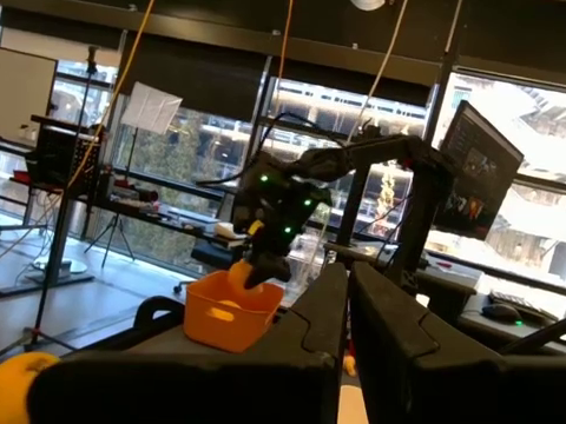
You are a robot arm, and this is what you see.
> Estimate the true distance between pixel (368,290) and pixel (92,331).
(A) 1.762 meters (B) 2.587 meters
B
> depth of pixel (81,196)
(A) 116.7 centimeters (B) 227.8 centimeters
B
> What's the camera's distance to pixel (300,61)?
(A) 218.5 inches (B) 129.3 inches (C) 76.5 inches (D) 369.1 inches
B
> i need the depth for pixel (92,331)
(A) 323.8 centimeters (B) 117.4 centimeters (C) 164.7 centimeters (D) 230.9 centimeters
D
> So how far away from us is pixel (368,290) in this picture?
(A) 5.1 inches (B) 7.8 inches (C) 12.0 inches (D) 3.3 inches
D
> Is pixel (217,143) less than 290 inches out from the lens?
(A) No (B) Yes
B
